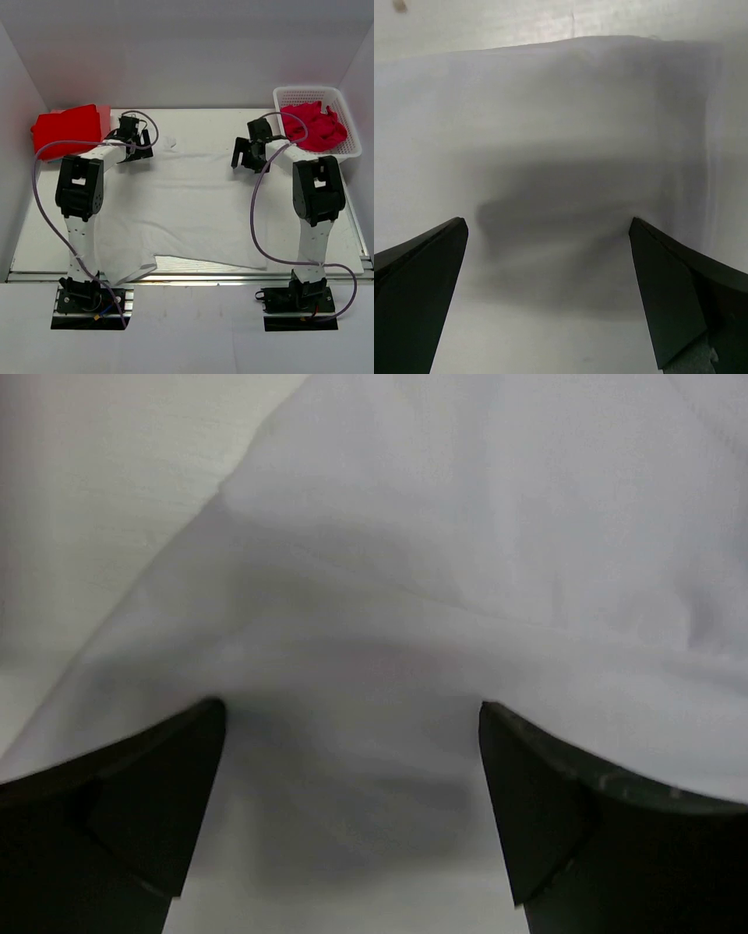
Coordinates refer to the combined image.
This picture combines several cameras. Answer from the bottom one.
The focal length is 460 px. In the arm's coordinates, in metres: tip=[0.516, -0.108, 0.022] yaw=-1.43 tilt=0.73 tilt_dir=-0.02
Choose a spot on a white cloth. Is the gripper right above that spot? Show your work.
White cloth: pixel (467, 550)
Going straight down, the gripper lands at: (346, 705)
Gap right in the picture ≈ 0.039 m
Gap up in the picture ≈ 0.051 m
Picture right, in the arm's axes = (cos(yaw), sin(yaw)) = (cos(-1.43), sin(-1.43)) = (0.140, -0.990)
Picture up, in the arm's axes = (-sin(yaw), cos(yaw)) = (0.990, 0.140)
Move = gap right × picture right + gap up × picture up = 0.039 × (0.140, -0.990) + 0.051 × (0.990, 0.140) = (0.056, -0.031) m
Target = tip + move = (0.516, -0.108) + (0.056, -0.031) = (0.572, -0.139) m
Length of the move = √(0.056² + (-0.031)²) = 0.064 m
Lined up (within 0.02 m)? 0.064 ≥ 0.02, so no
